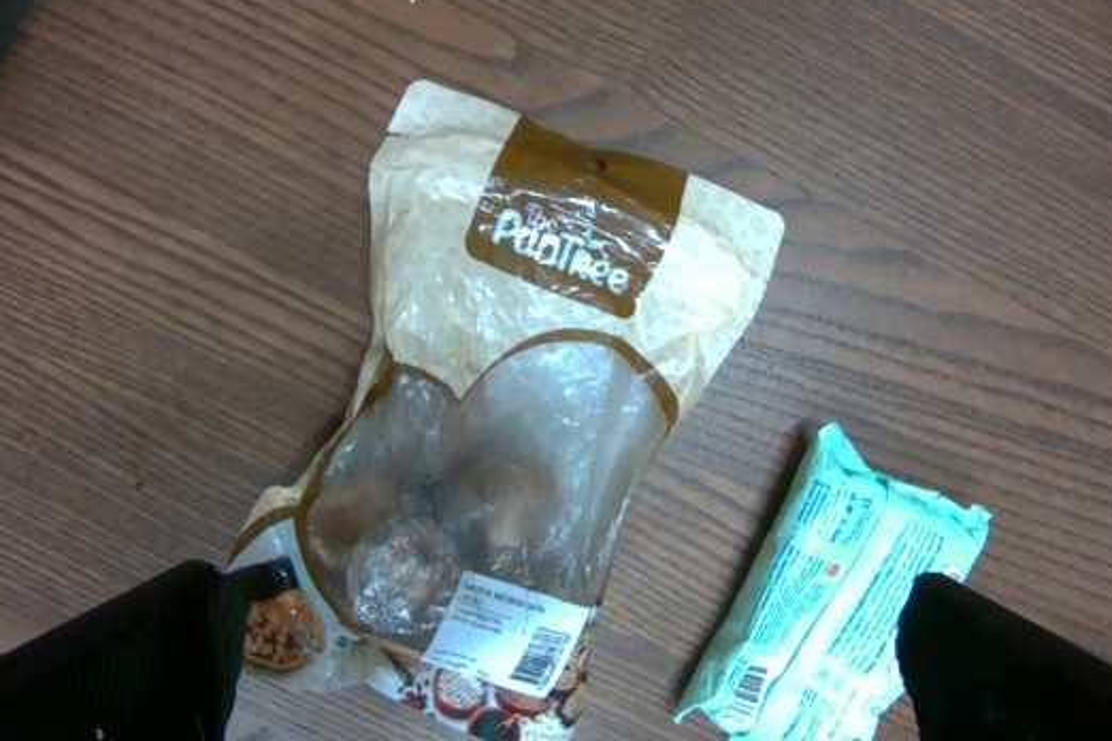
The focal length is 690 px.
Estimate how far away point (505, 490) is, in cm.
23.9
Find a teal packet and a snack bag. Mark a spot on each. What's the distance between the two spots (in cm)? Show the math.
Teal packet: pixel (797, 680), depth ≈ 26.3 cm
Snack bag: pixel (574, 262), depth ≈ 25.3 cm
Gap in the image plane ≈ 17.9 cm
Depth gap = 26.3 − 25.3 = 1.0 cm
Total distance = √(gap in the image plane² + depth gap²) = √(17.9² + 1.0²) = 17.9 cm
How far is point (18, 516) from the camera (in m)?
0.257
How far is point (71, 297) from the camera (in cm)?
25.8
